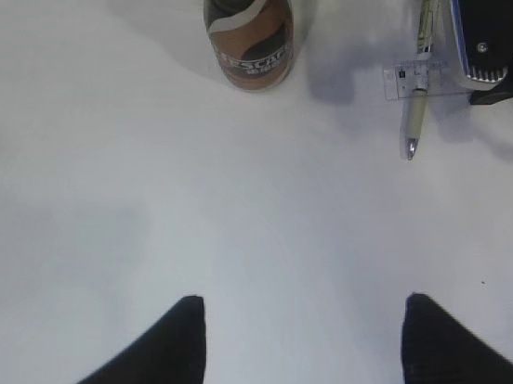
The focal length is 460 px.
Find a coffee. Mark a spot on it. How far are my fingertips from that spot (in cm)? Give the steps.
Where the fingertips would meet: at (304, 327), depth: about 12.0 cm
Coffee: at (250, 38), depth: about 27.5 cm
Ahead = object depth - fingertip depth = 27.5 - 12.0 = 15.5 cm
Right of the fingertips: about -2.9 cm
Down from the fingertips: about -13.3 cm
Straight-line distance = sqrt(ahead^2 + right^2 + down^2) = sqrt(15.5^2 + (-2.9)^2 + (-13.3)^2) = 20.6 cm
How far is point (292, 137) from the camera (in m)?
0.362
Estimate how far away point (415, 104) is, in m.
0.359
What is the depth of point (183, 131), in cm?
36.2
